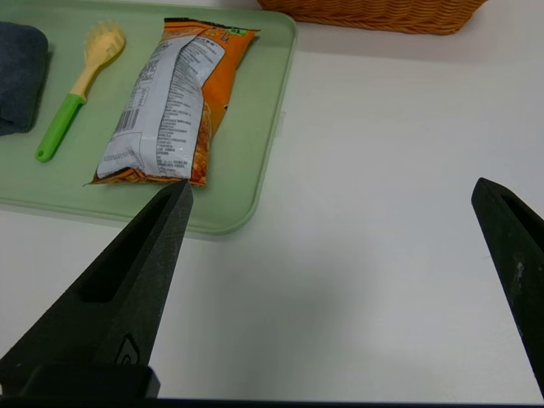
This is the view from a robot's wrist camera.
### I need to know: is point (379, 230) over 0.15 meters from the camera?
Yes

### Point (20, 251) further away than point (279, 37)?
No

### Of the two, point (384, 33) and point (384, 215), which one is farther back? Reply in plain English.
Point (384, 33) is deeper.

